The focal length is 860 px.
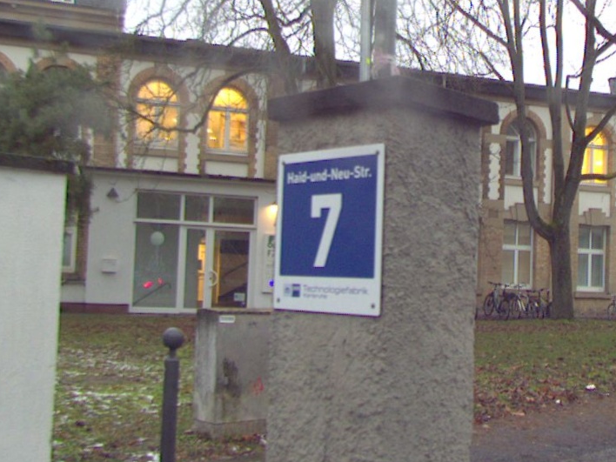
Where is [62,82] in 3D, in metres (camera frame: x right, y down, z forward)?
(-5.29, -3.13, 19.64)

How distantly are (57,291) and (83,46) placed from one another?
21904 mm

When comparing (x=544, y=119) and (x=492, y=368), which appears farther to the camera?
(x=544, y=119)

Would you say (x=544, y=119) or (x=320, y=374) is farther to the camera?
(x=544, y=119)

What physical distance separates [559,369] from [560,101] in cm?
1432

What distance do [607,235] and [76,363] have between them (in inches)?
918

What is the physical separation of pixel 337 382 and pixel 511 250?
69.7ft

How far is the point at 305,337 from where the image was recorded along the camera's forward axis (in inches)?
618

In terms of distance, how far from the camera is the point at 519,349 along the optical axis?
1333 cm

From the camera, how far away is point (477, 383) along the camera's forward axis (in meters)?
9.48

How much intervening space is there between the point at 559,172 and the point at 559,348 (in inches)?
415

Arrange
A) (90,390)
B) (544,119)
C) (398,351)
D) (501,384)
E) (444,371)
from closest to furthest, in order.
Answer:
(90,390) < (501,384) < (444,371) < (398,351) < (544,119)

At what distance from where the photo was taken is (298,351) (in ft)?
43.1

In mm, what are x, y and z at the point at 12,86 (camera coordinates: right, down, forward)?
(-6159, -2928, 19112)

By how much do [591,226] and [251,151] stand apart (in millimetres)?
12302

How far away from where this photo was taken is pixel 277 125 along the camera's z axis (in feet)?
88.1

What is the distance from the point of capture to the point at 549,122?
95.4 ft

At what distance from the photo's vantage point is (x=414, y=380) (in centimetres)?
967

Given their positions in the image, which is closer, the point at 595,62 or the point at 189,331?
the point at 189,331

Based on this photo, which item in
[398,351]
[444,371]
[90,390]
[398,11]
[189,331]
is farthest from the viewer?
[398,351]

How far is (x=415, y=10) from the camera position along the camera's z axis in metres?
2.81

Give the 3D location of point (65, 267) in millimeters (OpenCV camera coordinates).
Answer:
(-1358, 203, 5099)

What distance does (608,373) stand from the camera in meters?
10.7
